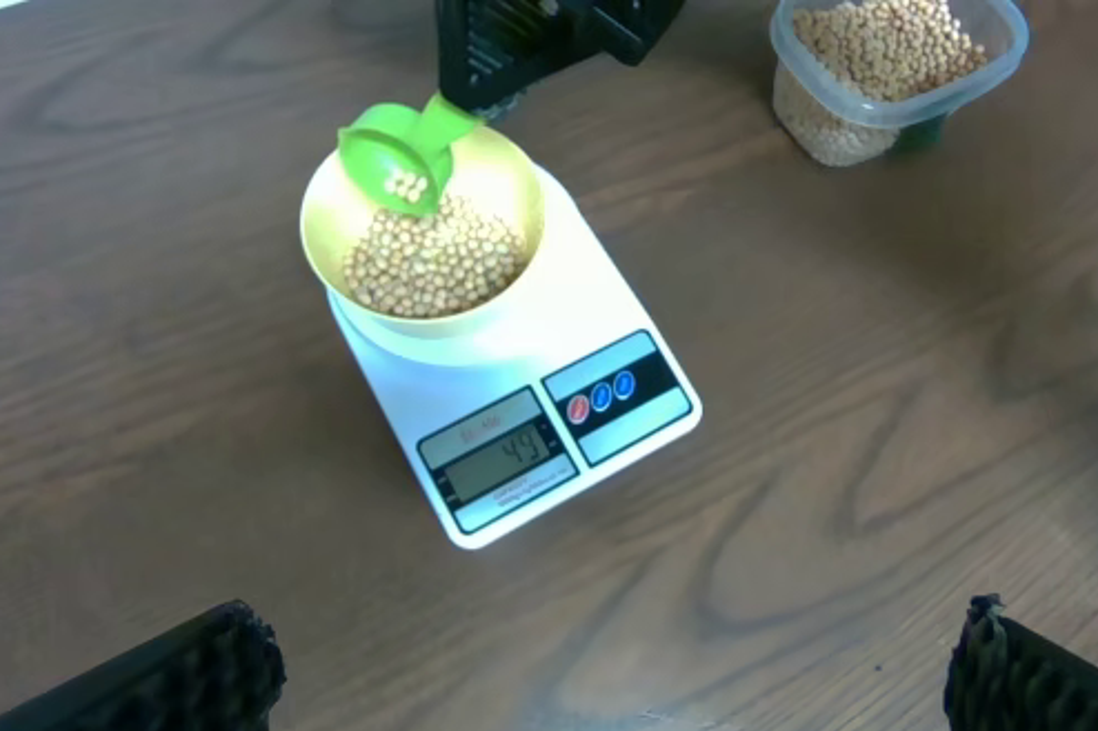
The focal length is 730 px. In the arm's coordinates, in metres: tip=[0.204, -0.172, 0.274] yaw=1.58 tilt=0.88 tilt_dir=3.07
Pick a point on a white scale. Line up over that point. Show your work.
White scale: at (534, 403)
Going straight down, the gripper lands at: (561, 702)
Error right in the picture ≈ -0.021 m
Error up in the picture ≈ 0.145 m
Picture right, in the arm's axes = (cos(yaw), sin(yaw)) = (cos(1.58), sin(1.58)) = (-0.009, 1.000)
Picture up, in the arm's axes = (-sin(yaw), cos(yaw)) = (-1.000, -0.009)
Move = error right × picture right + error up × picture up = -0.021 × (-0.009, 1.000) + 0.145 × (-1.000, -0.009) = (-0.145, -0.022) m
Goal = tip + move = (0.204, -0.172) + (-0.145, -0.022) = (0.059, -0.194) m
Distance to move = √((-0.145)² + (-0.022)²) = 0.147 m
Lined up already (within 0.02 m)? 0.147 ≥ 0.02, so no
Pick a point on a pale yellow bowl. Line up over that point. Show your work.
Pale yellow bowl: at (494, 174)
Going straight down, the gripper lands at: (561, 702)
Error right in the picture ≈ -0.048 m
Error up in the picture ≈ 0.256 m
Picture right, in the arm's axes = (cos(yaw), sin(yaw)) = (cos(1.58), sin(1.58)) = (-0.009, 1.000)
Picture up, in the arm's axes = (-sin(yaw), cos(yaw)) = (-1.000, -0.009)
Move = error right × picture right + error up × picture up = -0.048 × (-0.009, 1.000) + 0.256 × (-1.000, -0.009) = (-0.256, -0.050) m
Goal = tip + move = (0.204, -0.172) + (-0.256, -0.050) = (-0.052, -0.222) m
Distance to move = √((-0.256)² + (-0.050)²) = 0.261 m
Lined up already (within 0.02 m)? 0.261 ≥ 0.02, so no
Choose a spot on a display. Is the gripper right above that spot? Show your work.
Display: at (514, 454)
Going straight down, the gripper lands at: (561, 702)
Error right in the picture ≈ -0.030 m
Error up in the picture ≈ 0.118 m
Picture right, in the arm's axes = (cos(yaw), sin(yaw)) = (cos(1.58), sin(1.58)) = (-0.009, 1.000)
Picture up, in the arm's axes = (-sin(yaw), cos(yaw)) = (-1.000, -0.009)
Move = error right × picture right + error up × picture up = -0.030 × (-0.009, 1.000) + 0.118 × (-1.000, -0.009) = (-0.118, -0.031) m
Goal = tip + move = (0.204, -0.172) + (-0.118, -0.031) = (0.086, -0.203) m
Distance to move = √((-0.118)² + (-0.031)²) = 0.122 m
Lined up (within 0.02 m)? 0.122 ≥ 0.02, so no
